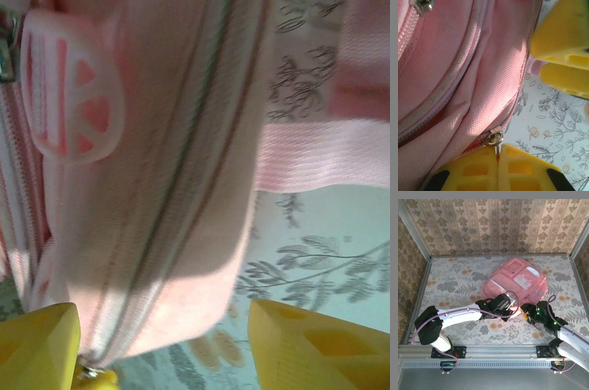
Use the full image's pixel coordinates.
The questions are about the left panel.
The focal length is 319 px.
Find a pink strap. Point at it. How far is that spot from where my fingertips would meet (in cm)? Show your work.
Where the fingertips would meet: pixel (164, 315), depth ≈ 9.3 cm
Pink strap: pixel (336, 159), depth ≈ 12.5 cm
Forward = object depth - fingertip depth = 12.5 - 9.3 = 3.2 cm
Right of the fingertips ≈ 6.9 cm
Down from the fingertips ≈ -5.0 cm
Distance = sqrt(forward^2 + right^2 + down^2) = sqrt(3.2^2 + 6.9^2 + (-5.0)^2) = 9.1 cm
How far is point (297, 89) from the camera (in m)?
0.126
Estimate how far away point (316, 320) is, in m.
0.074
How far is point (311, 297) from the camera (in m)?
0.157
